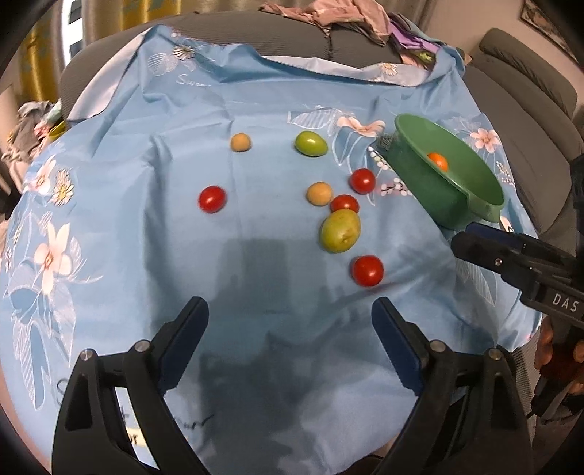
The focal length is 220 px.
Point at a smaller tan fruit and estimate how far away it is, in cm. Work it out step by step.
Position in the image: (319, 193)
Endpoints: (306, 193), (333, 193)
Apparent span = 333 - 306 = 27 px
Physical span ~ 2.8 cm
Depth = focal length * physical span / apparent span = 220 * 2.8 / 27 = 22.8 cm
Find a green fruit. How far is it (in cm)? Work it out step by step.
Position in the image: (341, 228)
Endpoints: (340, 209), (340, 252)
Apparent span = 252 - 209 = 43 px
Physical span ~ 3.9 cm
Depth = focal length * physical span / apparent span = 220 * 3.9 / 43 = 20.0 cm
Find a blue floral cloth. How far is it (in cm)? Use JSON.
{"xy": [291, 383], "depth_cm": 13.7}
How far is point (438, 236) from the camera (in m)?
0.201
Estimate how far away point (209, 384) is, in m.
0.126
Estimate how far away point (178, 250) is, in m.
0.183
